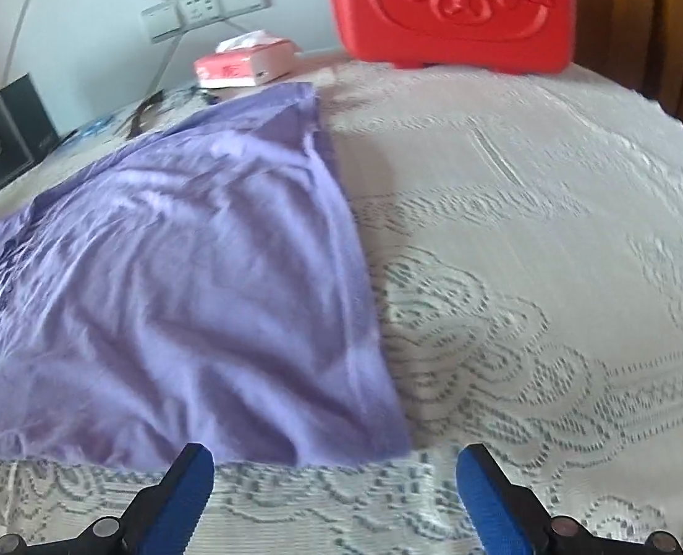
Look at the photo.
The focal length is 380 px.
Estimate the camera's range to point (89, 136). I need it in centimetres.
about 50.2 centimetres

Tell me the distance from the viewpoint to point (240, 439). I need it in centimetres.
about 13.7 centimetres

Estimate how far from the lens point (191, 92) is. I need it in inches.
about 20.1 inches

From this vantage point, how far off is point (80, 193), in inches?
about 13.2 inches

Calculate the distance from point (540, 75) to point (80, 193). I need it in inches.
about 22.7 inches

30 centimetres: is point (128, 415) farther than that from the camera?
no

